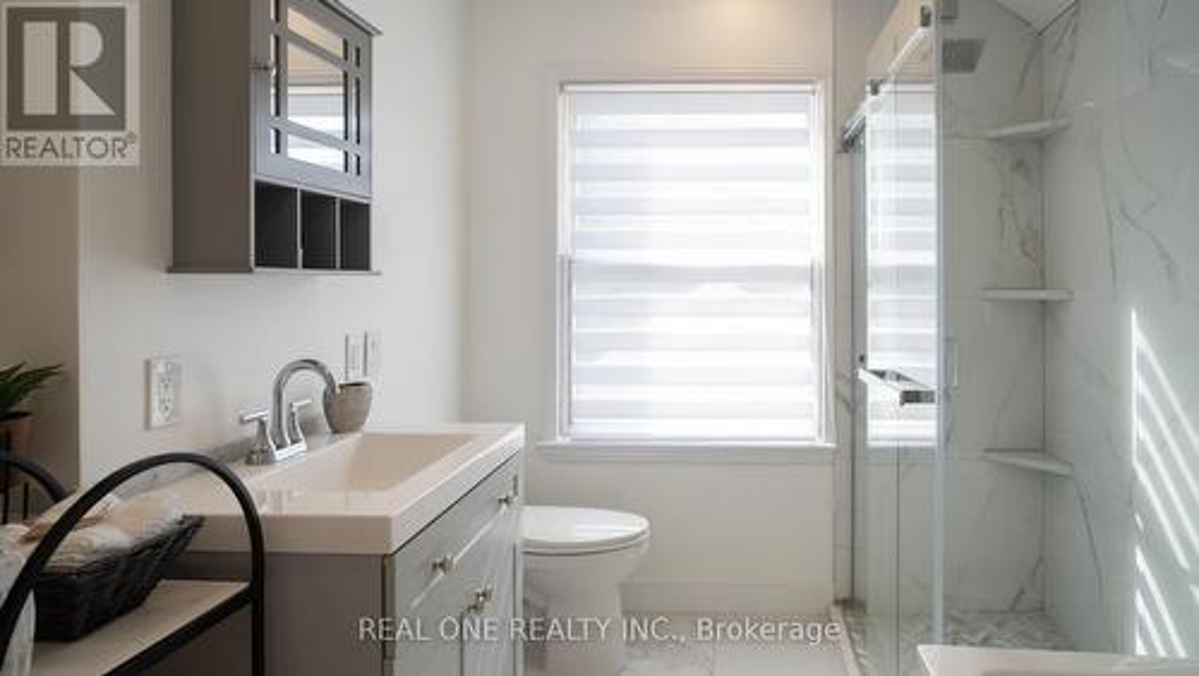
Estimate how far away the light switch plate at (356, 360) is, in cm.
224.8
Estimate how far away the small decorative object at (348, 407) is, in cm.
201.2
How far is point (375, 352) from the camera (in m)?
2.396
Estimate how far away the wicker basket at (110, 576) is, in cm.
93.5
